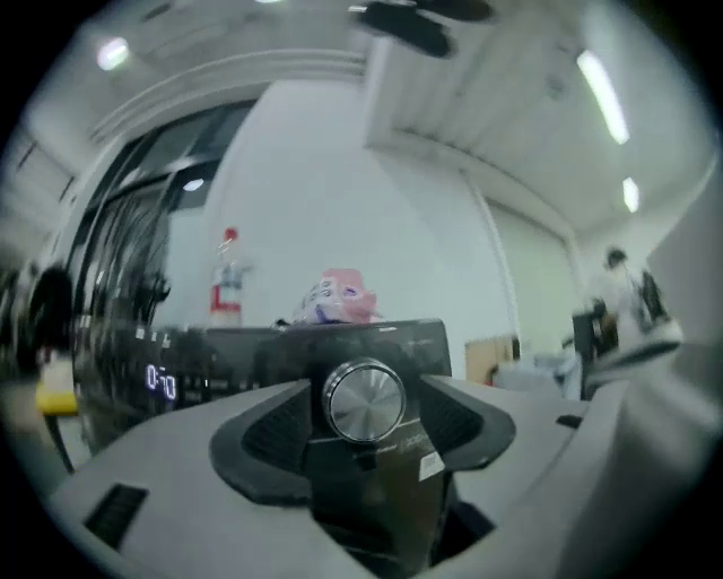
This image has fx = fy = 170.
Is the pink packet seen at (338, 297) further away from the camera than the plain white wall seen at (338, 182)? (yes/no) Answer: No
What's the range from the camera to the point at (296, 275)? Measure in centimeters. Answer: Approx. 86.6 centimeters
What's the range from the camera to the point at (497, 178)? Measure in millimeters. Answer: Approx. 1569 millimeters
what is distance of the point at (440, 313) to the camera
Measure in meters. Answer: Approx. 1.010 meters
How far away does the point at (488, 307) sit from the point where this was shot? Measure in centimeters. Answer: Approx. 113.5 centimeters
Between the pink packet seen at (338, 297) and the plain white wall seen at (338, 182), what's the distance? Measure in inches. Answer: Approx. 40.6 inches
